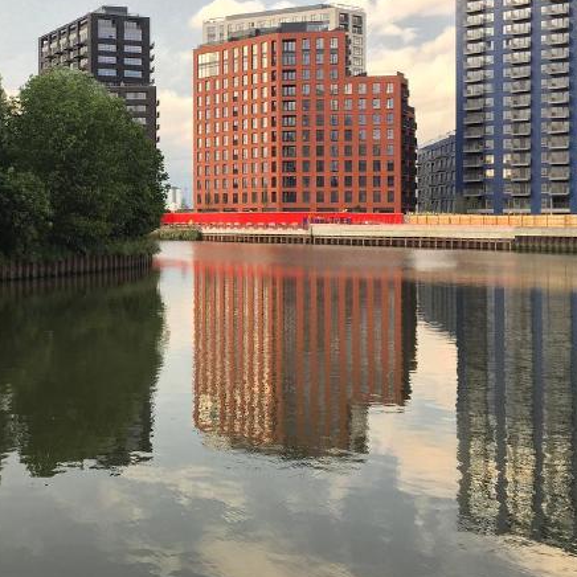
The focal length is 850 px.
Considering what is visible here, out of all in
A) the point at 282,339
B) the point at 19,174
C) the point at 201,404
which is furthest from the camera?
the point at 19,174

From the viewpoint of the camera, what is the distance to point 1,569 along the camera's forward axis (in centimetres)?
1342

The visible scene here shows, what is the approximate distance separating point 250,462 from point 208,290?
47158 mm

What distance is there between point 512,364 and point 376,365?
513 cm

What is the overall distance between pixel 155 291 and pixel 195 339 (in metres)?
26.9

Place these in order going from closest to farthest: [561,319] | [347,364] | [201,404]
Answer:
[201,404]
[347,364]
[561,319]

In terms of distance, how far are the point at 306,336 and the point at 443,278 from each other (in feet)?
135

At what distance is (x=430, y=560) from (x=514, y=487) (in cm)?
438

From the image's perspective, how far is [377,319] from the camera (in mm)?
46284

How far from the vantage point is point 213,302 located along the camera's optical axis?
56.5 metres

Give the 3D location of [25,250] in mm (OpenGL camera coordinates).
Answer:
(-23421, 3372, -76157)

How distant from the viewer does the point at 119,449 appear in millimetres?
20253

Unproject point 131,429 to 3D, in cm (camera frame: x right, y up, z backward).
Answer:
(-405, -364, -2216)

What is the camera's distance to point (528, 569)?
1324 centimetres

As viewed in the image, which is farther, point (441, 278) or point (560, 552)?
point (441, 278)

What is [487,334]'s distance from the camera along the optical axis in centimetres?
4025

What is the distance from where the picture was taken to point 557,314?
1901 inches

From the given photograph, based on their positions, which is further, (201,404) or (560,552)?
(201,404)

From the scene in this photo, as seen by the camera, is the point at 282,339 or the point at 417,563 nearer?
the point at 417,563

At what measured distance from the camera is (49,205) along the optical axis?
7455 centimetres

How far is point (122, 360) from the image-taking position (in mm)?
33319

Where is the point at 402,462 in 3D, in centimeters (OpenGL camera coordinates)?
(257, -390, -1914)

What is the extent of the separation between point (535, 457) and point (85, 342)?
78.3 feet
